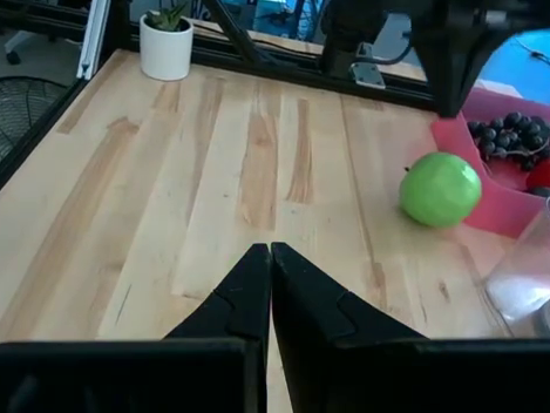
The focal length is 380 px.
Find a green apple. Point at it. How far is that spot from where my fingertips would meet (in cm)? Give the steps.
Where the fingertips would meet: at (277, 264), depth ≈ 10.9 cm
Green apple: at (442, 188), depth ≈ 38.7 cm
Ahead = object depth - fingertip depth = 38.7 - 10.9 = 27.8 cm
Right of the fingertips ≈ 19.6 cm
Down from the fingertips ≈ -2.9 cm
Distance = sqrt(ahead^2 + right^2 + down^2) = sqrt(27.8^2 + 19.6^2 + (-2.9)^2) = 34.1 cm
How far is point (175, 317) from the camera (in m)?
0.308
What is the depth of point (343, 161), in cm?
49.8
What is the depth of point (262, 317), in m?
0.066
